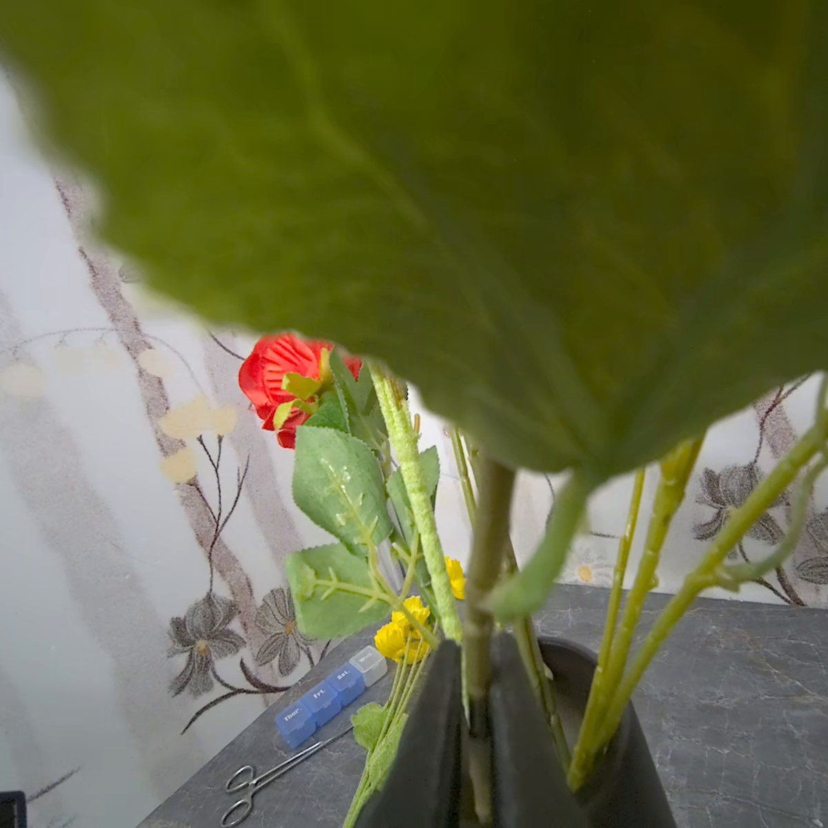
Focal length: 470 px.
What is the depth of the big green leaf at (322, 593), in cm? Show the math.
Real span ≈ 3.0 cm
Edge pixels: (293, 600), (374, 581)
Span in the image = √((374 - 293)² + (600 - 581)²) = 83 px
Distance = focal length · real span / span in the image = 470 · 3.0 / 83 = 17.0 cm
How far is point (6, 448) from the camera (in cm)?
45.5
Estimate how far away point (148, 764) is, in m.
0.499
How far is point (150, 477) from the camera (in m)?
0.540
